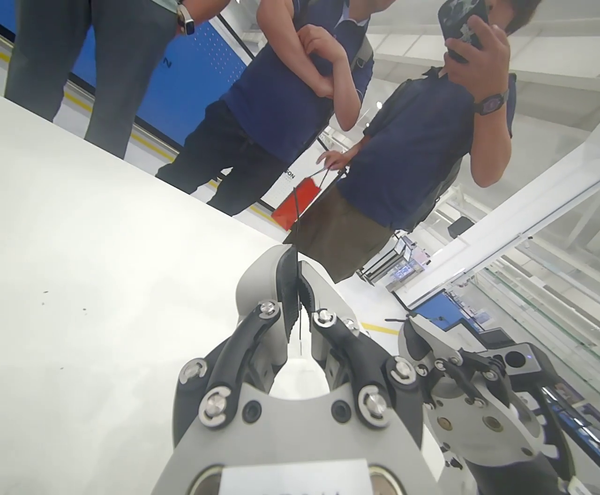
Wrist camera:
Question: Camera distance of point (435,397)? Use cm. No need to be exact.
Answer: 18 cm.

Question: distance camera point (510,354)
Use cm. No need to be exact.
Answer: 22 cm.

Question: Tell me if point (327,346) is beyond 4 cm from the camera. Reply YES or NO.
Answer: YES.

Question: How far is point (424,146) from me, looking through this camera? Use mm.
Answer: 625 mm.

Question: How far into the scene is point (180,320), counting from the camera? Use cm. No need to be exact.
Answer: 24 cm.

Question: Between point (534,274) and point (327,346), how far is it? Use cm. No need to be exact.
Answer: 469 cm.

